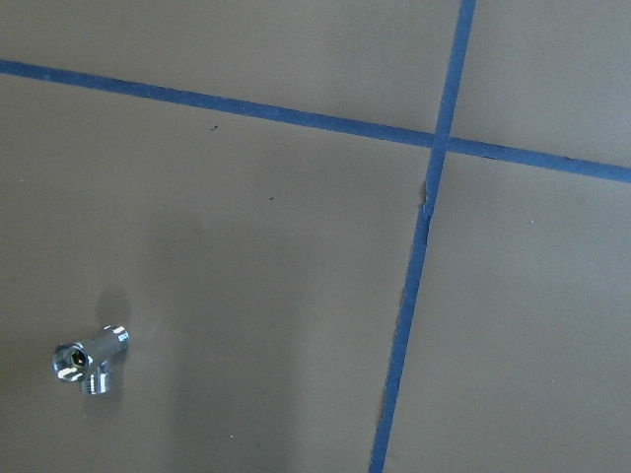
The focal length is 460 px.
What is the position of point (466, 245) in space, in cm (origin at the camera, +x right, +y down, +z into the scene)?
(10.5, 0.8, 32.0)

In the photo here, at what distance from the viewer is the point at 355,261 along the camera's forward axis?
32.4 cm

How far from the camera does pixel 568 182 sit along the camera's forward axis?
316mm

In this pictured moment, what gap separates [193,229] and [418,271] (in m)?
0.164

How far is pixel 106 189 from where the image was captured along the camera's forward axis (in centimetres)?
33.2

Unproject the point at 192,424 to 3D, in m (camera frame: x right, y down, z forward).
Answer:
(-0.090, 0.138, 0.332)

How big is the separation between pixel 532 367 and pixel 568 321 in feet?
0.132

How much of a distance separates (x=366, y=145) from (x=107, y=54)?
0.650 feet

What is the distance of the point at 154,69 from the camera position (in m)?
0.328

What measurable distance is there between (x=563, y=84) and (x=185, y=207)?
278mm

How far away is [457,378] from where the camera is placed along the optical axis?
32.3 cm

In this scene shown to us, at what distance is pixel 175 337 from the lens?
33.2 centimetres

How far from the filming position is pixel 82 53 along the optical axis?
330 millimetres

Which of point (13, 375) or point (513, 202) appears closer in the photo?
point (513, 202)

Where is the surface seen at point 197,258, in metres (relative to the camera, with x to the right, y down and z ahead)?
(-0.086, 0.017, 0.330)

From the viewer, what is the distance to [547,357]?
1.047ft

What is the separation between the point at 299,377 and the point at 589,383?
0.204 m

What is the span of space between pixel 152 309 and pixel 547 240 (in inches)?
11.24

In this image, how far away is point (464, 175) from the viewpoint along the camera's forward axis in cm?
31.9
